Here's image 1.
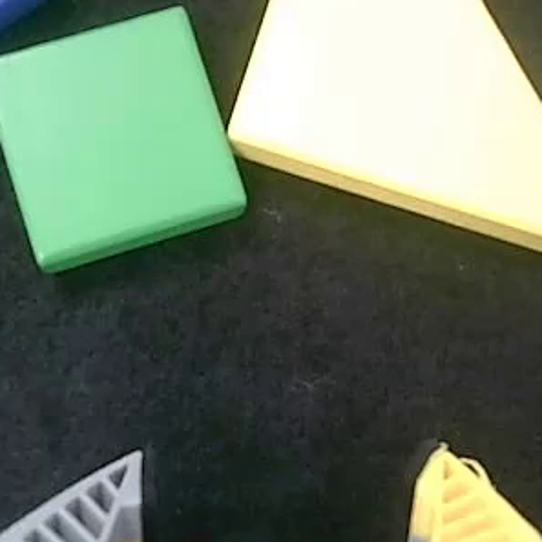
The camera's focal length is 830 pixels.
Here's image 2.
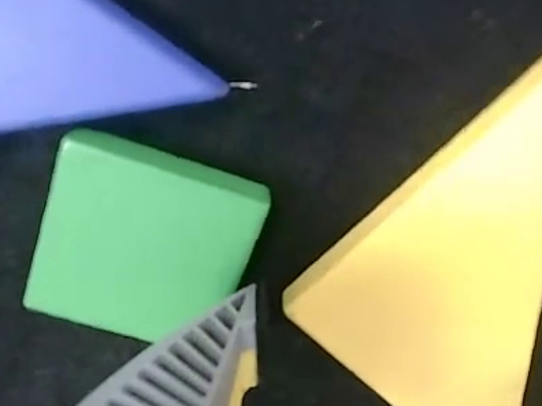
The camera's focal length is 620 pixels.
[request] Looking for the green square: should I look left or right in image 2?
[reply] Left.
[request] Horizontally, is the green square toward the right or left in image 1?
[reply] Left.
